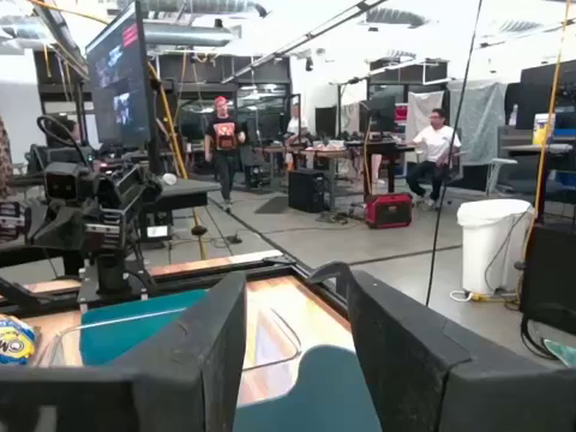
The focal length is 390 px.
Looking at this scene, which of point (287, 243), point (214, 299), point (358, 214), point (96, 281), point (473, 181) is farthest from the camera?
point (473, 181)

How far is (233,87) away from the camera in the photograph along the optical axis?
5.752 m

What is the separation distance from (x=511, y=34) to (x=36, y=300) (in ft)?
20.879

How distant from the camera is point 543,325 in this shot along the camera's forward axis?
2.160 m

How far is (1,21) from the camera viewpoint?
177.42 inches

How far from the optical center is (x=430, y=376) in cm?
6.7

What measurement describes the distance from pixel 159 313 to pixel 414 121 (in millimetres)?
5551

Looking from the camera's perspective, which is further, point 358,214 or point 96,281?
point 358,214

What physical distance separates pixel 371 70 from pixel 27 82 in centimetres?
477.5

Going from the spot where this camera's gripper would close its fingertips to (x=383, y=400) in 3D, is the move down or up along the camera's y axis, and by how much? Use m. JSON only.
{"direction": "down", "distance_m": 0.021}

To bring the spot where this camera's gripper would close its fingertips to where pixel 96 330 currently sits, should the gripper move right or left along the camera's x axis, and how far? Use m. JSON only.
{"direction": "left", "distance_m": 0.242}

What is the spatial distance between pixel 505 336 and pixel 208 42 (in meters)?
5.063

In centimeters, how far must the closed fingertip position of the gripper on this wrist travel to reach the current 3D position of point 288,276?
75.3

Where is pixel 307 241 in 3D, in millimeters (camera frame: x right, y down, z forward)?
(189, 258, 3906)

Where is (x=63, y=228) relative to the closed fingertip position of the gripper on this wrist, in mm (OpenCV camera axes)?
(-310, -2, 399)

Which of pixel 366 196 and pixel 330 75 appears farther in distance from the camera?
pixel 330 75

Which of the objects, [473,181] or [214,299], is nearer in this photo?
[214,299]

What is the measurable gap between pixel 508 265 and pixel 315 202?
2859mm

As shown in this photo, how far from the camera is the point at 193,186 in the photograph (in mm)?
1231

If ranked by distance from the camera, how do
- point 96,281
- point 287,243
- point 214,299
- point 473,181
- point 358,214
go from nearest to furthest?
point 214,299 → point 96,281 → point 287,243 → point 358,214 → point 473,181

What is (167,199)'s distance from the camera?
1156 mm

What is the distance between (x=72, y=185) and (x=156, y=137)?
60.9 cm

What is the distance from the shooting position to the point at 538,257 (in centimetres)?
217.2

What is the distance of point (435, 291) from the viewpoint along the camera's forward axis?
2.765 metres

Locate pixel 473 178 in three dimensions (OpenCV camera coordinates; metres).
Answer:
(2.591, -0.530, 5.614)

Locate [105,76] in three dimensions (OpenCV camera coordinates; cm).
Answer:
(-63.2, -48.2, 130.1)

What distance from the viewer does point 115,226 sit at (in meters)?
0.556
